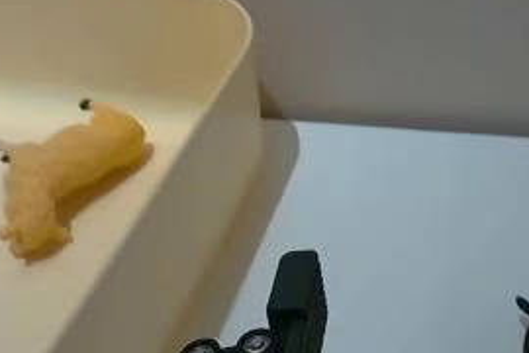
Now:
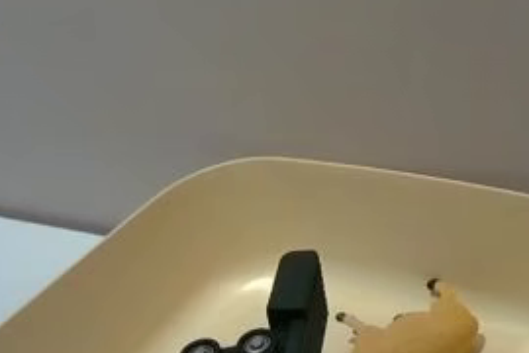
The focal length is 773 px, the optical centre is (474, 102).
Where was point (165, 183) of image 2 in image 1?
out of view
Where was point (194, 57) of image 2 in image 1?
out of view
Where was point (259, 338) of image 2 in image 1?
on the gripper
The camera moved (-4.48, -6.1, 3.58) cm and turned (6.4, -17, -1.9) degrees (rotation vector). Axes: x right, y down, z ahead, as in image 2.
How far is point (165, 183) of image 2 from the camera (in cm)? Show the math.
In image 1: out of view, so can't triangulate
Estimated depth ~ 47.9 cm
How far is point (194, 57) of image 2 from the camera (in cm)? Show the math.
In image 1: out of view, so can't triangulate
Estimated depth ~ 41.4 cm
